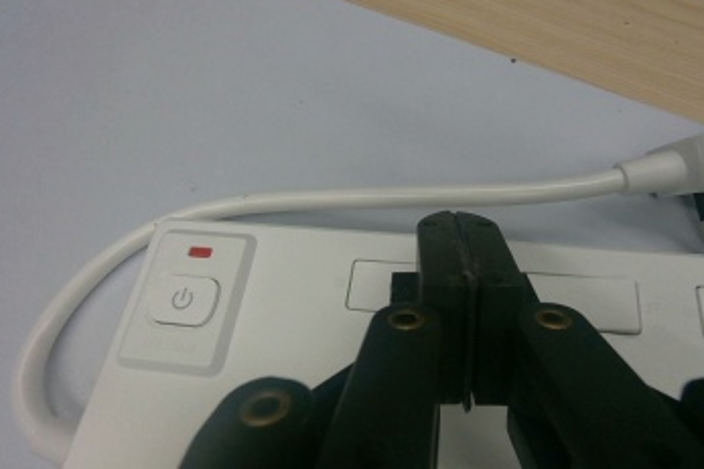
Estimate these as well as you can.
Operator: how far is the power button at <183, 299> from the red light at <199, 250> in real life
[inches]
Robot: 0.6 inches.
Operator: Would the power button at <183, 299> make it through a 1 inch-wide passage?
A) Yes
B) No
Robot: A
Operator: What's the camera depth reading for the red light at <199, 250>?
A) 4.9 inches
B) 8.5 inches
Robot: A
Operator: distance camera the power button at <183, 299>
A) 11.7 inches
B) 2.9 inches
C) 4.7 inches
D) 7.4 inches
Robot: C
